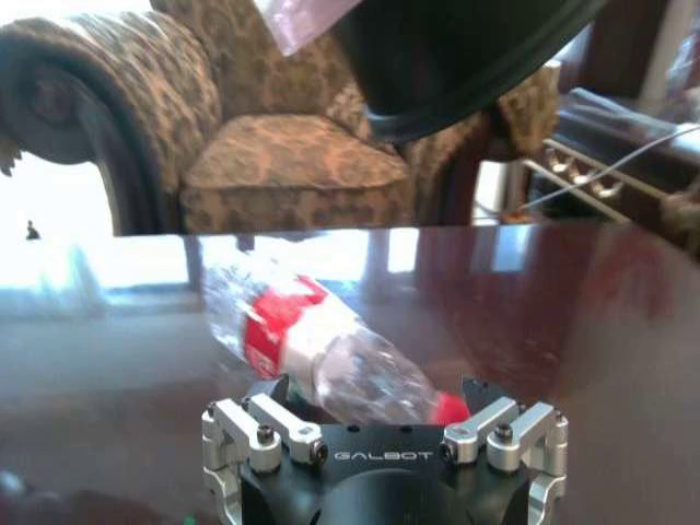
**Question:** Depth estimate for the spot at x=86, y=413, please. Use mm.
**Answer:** 215 millimeters

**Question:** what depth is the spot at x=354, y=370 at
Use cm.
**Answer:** 18.6 centimeters

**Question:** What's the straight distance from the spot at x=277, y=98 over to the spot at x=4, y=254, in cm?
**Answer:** 103.3 centimeters

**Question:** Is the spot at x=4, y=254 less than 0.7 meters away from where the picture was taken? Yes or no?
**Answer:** yes

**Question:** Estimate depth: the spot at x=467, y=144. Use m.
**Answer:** 0.841 meters

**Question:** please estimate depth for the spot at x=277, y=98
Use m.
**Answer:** 1.272 meters

